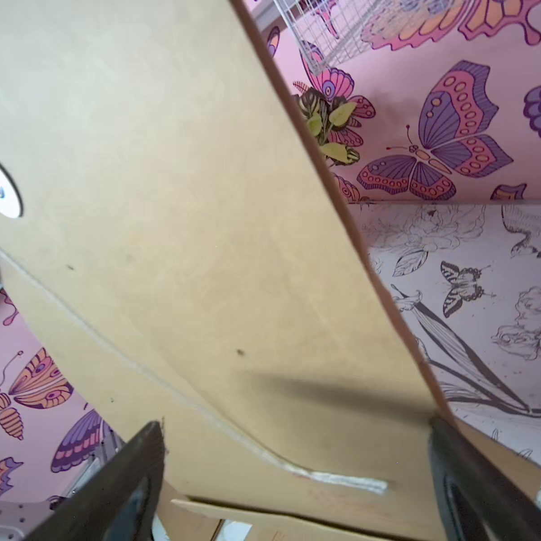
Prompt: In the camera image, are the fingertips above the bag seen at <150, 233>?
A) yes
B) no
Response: B

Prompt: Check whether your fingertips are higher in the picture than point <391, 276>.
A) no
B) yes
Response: A

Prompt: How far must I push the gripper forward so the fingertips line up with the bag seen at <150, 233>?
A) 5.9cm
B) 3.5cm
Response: B

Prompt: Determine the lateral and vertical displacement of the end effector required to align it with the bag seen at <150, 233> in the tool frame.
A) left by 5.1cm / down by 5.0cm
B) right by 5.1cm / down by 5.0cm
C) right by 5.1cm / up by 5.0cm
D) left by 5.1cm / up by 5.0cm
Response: D

